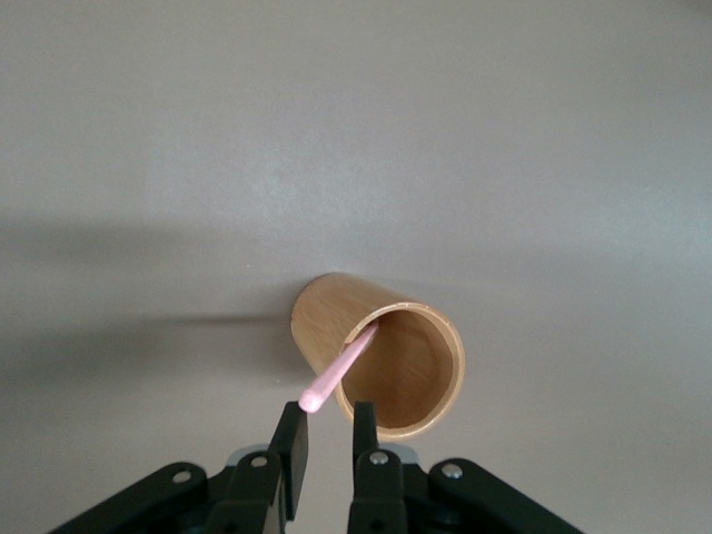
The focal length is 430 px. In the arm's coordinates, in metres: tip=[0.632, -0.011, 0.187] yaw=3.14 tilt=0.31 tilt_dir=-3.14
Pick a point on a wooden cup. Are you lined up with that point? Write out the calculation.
Wooden cup: pixel (408, 372)
Where the gripper would land: (271, 319)
Offset right in the picture ≈ 0.081 m
Offset up in the picture ≈ -0.026 m
Picture right, in the arm's axes = (cos(yaw), sin(yaw)) = (cos(3.14), sin(3.14)) = (-1.000, 0.002)
Picture up, in the arm's axes = (-sin(yaw), cos(yaw)) = (-0.002, -1.000)
Move = offset right × picture right + offset up × picture up = 0.081 × (-1.000, 0.002) + (-0.026) × (-0.002, -1.000) = (-0.081, 0.026) m
Target = tip + move = (0.632, -0.011) + (-0.081, 0.026) = (0.551, 0.015) m
Distance to move = √((-0.081)² + 0.026²) = 0.085 m
Lined up (within 0.02 m)? 0.085 ≥ 0.02, so no
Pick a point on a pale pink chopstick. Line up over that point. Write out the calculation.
Pale pink chopstick: pixel (315, 395)
Where the gripper would land: (271, 319)
Offset right in the picture ≈ -0.006 m (measured in the arm's xy plane; from this camera angle, the point appears right of the landing spot)
Offset up in the picture ≈ 0.015 m (measured in the arm's xy plane; from this camera angle, the point appears below the landing spot)
Picture right, in the arm's axes = (cos(yaw), sin(yaw)) = (cos(3.14), sin(3.14)) = (-1.000, 0.002)
Picture up, in the arm's axes = (-sin(yaw), cos(yaw)) = (-0.002, -1.000)
Move = offset right × picture right + offset up × picture up = -0.006 × (-1.000, 0.002) + 0.015 × (-0.002, -1.000) = (0.006, -0.015) m
Target = tip + move = (0.632, -0.011) + (0.006, -0.015) = (0.638, -0.026) m
Distance to move = √(0.006² + (-0.015)²) = 0.016 m
Lined up already (within 0.02 m)? 0.016 < 0.02, so yes
